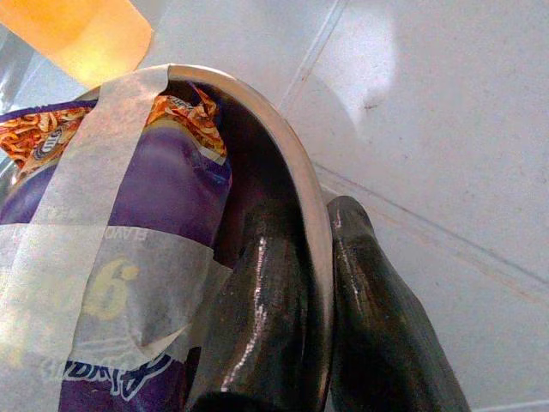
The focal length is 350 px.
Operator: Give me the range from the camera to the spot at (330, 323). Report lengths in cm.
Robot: Its depth is about 6 centimetres.
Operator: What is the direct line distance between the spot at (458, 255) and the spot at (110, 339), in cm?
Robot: Roughly 9 centimetres in a straight line.
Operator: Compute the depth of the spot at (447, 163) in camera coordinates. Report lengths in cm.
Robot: That's 10 centimetres.
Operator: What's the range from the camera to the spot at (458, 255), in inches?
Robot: Roughly 4 inches.
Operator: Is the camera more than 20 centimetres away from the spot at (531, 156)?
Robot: No
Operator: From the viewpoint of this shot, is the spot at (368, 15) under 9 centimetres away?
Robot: No
